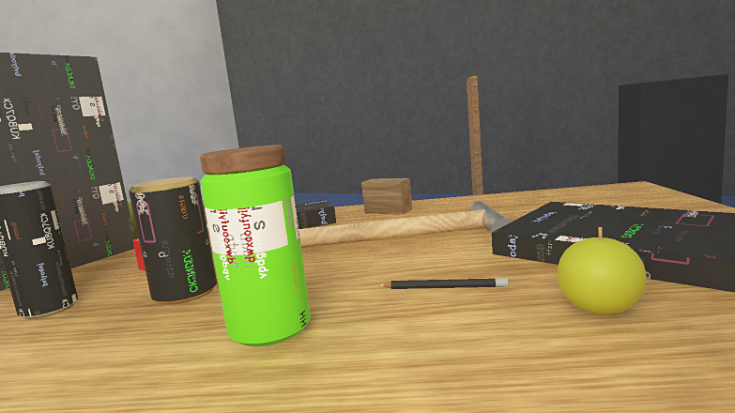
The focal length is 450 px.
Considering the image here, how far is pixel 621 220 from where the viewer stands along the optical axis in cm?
49.8

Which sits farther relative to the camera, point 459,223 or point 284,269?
point 459,223

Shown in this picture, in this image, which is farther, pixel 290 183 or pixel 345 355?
pixel 290 183

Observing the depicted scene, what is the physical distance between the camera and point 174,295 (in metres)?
0.453

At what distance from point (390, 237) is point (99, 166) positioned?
0.431 metres

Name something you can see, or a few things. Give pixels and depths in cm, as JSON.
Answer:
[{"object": "book", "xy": [663, 243], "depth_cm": 41.2}, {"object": "can", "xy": [174, 239], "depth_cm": 44.4}, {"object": "hammer", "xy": [405, 226], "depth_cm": 60.1}, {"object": "pencil", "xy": [448, 283], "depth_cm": 42.5}]

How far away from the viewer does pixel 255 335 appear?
0.346 meters

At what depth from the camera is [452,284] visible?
1.389 feet

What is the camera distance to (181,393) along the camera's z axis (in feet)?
0.993

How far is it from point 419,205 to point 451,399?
0.552 metres

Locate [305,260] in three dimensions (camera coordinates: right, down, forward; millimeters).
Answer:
(-76, 67, 557)

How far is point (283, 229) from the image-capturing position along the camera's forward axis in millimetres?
343

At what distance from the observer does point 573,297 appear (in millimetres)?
341

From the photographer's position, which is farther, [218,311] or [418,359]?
[218,311]

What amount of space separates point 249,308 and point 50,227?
264 mm

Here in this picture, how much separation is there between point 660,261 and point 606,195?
0.369 metres

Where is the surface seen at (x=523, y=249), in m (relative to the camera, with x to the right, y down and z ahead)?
(0.167, 0.046, 0.480)

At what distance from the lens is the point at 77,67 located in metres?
0.627
